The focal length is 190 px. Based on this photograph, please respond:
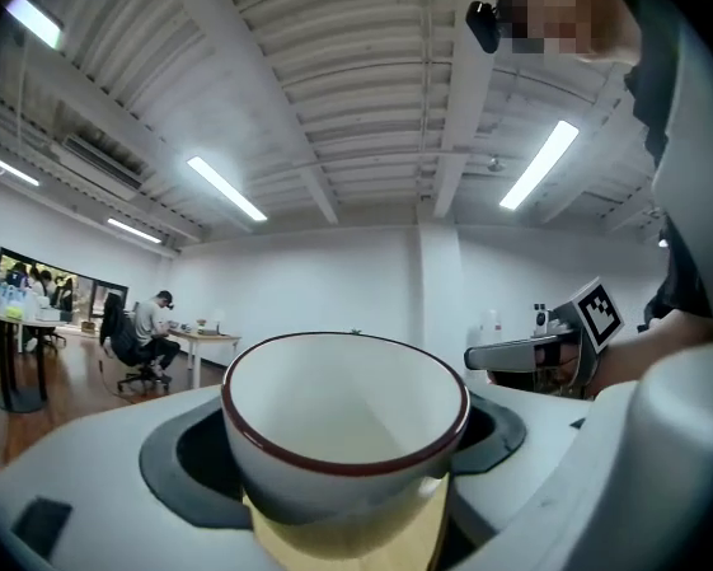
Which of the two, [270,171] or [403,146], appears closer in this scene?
[403,146]

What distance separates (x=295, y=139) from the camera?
1.545 metres

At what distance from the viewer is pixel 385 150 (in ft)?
6.426

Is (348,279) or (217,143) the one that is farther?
(348,279)

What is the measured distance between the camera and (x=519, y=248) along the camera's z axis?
8.502 ft

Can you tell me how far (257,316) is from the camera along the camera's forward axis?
3.123 metres

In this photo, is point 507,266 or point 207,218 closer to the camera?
point 507,266

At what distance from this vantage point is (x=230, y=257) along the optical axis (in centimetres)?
347.8

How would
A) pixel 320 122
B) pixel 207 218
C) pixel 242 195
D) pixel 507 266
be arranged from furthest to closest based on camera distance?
pixel 207 218 → pixel 507 266 → pixel 242 195 → pixel 320 122

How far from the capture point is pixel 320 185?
7.393 feet

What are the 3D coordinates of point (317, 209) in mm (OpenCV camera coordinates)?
(-679, -1340, 3202)

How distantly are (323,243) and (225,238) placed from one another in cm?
231.0

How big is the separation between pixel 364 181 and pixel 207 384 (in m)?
3.688

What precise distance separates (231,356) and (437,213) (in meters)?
4.263

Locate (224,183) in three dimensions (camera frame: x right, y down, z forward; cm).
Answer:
(-137.8, -108.1, 163.6)

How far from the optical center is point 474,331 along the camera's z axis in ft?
8.190

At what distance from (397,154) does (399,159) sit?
63.2cm

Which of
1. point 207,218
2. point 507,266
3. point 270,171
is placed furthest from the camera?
point 207,218

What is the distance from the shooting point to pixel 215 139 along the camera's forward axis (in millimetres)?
1581

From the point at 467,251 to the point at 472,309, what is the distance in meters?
0.880

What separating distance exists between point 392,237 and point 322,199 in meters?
1.215

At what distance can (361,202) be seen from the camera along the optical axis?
3.010 meters

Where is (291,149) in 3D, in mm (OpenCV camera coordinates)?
(-630, -1367, 1632)
